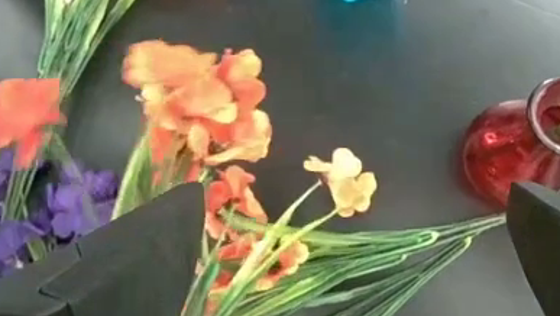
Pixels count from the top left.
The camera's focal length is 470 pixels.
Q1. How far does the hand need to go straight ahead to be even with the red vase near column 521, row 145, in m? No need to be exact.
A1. Approx. 0.16 metres.

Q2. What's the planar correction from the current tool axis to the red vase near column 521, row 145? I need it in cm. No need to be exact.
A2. You'd move 11 centimetres right and 5 centimetres down.

